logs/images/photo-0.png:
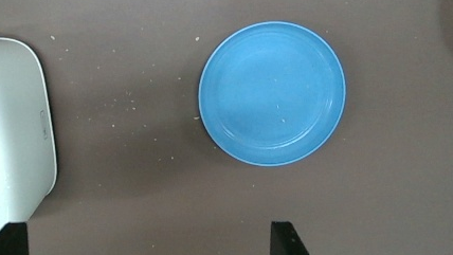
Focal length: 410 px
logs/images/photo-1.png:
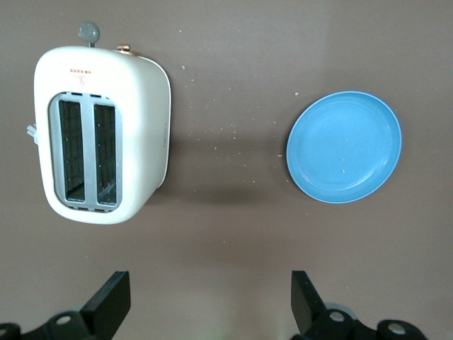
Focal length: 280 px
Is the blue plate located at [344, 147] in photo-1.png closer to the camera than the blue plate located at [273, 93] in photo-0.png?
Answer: Yes
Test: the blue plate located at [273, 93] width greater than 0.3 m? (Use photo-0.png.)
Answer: No
